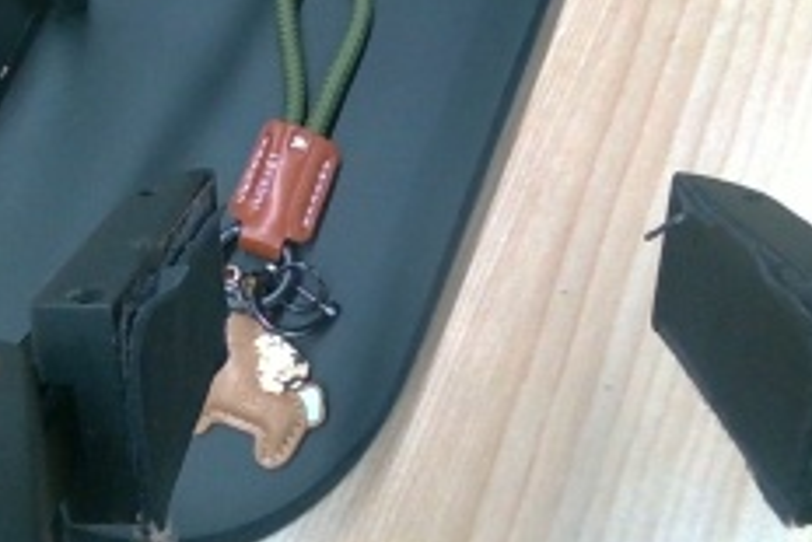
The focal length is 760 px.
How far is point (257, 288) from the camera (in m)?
0.23
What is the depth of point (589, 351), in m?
0.23
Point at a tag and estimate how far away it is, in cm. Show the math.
Location: (288, 176)
Edge pixels: (259, 256), (305, 132)
Apparent span = √((305 - 259)² + (256 - 132)²) = 132 px
Real span ≈ 4.0 cm
Depth = focal length × real span / apparent span = 760 × 4.0 / 132 = 23.0 cm
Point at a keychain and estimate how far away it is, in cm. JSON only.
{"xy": [264, 400], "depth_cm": 22.5}
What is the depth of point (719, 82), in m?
0.25
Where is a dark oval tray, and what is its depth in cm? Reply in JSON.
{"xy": [89, 103], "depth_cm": 24.2}
